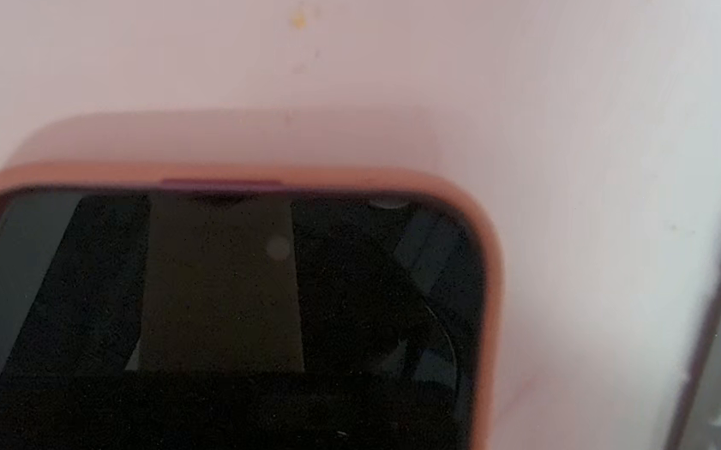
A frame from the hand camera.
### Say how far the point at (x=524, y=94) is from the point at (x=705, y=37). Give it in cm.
2.7

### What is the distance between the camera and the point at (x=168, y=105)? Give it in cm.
7.9

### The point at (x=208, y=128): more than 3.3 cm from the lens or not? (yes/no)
yes

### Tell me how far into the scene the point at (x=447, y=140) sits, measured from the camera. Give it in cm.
9.2

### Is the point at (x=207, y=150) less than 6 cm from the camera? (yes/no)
no

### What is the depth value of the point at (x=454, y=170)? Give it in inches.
3.7

